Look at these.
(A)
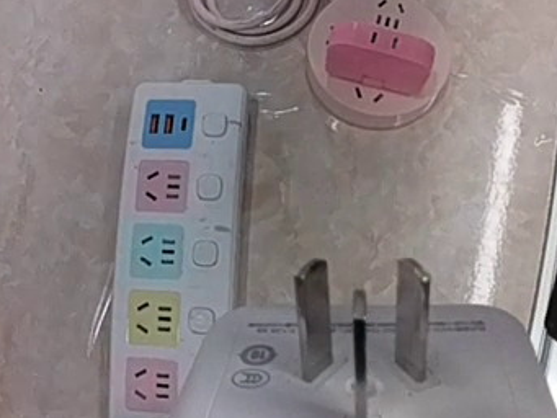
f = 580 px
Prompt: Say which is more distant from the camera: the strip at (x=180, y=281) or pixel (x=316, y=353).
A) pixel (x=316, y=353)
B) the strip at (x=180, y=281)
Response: B

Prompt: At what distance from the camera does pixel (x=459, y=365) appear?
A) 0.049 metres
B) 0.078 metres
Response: B

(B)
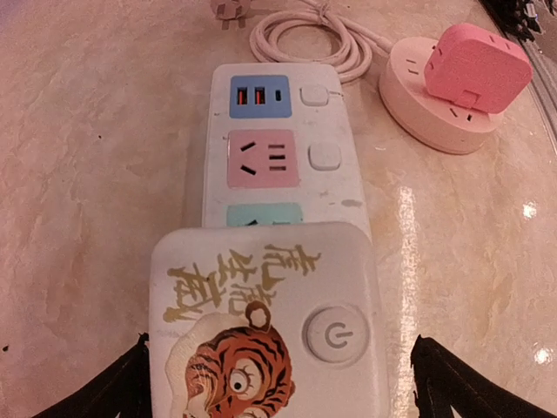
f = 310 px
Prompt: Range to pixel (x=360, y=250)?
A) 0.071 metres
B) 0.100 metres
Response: A

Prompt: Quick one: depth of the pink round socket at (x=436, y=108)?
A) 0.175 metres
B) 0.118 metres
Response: A

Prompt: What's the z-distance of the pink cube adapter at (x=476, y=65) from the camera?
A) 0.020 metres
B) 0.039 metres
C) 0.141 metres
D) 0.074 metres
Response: C

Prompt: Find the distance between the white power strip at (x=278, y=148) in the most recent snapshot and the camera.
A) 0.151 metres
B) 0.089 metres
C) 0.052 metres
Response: A

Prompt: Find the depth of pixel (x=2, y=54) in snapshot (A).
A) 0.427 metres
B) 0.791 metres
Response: A

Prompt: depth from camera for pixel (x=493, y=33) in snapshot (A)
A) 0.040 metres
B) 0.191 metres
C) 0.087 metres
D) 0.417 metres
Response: D

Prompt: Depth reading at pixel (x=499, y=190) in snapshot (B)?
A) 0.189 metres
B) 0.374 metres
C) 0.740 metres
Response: A

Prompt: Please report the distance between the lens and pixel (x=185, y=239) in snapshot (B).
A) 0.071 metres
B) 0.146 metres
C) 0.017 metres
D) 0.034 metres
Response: A

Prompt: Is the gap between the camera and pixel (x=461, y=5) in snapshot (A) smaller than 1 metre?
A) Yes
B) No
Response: A

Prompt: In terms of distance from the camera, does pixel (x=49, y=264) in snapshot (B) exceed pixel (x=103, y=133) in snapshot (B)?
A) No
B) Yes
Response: A

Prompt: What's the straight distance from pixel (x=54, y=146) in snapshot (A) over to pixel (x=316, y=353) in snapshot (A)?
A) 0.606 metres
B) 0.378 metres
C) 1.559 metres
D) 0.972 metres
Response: B

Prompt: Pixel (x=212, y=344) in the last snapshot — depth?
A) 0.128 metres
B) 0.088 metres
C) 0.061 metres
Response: C

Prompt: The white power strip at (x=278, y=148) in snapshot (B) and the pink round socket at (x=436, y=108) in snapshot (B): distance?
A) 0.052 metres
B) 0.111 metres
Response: B

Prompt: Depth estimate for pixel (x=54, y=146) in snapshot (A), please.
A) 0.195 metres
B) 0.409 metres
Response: B

